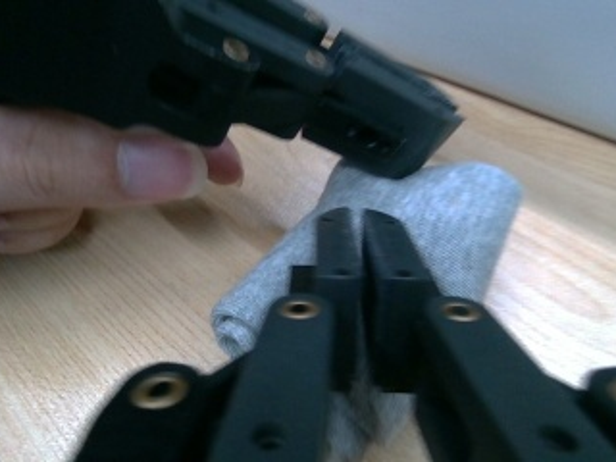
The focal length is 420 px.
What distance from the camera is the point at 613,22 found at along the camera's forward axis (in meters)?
0.123

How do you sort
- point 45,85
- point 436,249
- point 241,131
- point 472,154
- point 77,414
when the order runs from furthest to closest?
point 241,131
point 472,154
point 77,414
point 436,249
point 45,85

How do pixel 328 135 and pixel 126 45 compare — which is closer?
pixel 126 45

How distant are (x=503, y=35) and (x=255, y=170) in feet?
0.341

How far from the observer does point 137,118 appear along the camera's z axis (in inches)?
2.93

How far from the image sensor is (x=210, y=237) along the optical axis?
14.9cm

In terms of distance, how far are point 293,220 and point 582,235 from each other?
0.311ft

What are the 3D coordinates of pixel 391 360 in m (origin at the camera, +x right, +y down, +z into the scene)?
(0.015, 0.023, 0.074)

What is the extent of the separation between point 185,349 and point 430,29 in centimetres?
15.0

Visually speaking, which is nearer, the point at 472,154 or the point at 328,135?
the point at 328,135

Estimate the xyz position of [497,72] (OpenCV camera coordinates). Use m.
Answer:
(0.074, -0.062, 0.160)

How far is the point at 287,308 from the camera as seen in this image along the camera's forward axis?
0.231ft

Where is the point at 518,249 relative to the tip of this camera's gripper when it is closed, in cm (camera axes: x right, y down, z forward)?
(5.5, -0.3, 1.9)

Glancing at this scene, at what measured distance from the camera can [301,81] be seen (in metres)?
0.085

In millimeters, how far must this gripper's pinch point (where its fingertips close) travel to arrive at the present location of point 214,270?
53

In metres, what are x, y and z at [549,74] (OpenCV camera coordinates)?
(0.087, -0.056, 0.146)

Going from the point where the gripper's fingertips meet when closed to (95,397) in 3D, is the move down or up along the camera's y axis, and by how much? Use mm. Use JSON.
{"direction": "down", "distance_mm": 40}

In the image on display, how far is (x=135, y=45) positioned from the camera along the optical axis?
6.7 centimetres

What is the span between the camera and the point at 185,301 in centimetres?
13.6

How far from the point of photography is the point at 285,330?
0.212ft

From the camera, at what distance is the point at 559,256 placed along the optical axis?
12.8 cm

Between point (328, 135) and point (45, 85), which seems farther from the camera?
point (328, 135)

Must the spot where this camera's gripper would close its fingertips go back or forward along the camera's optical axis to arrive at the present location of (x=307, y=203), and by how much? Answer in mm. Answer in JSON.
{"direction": "forward", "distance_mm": 40}

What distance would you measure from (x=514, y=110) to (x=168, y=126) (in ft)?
0.473

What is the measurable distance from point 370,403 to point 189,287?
7.7cm

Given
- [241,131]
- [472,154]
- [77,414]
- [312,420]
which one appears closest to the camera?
[312,420]
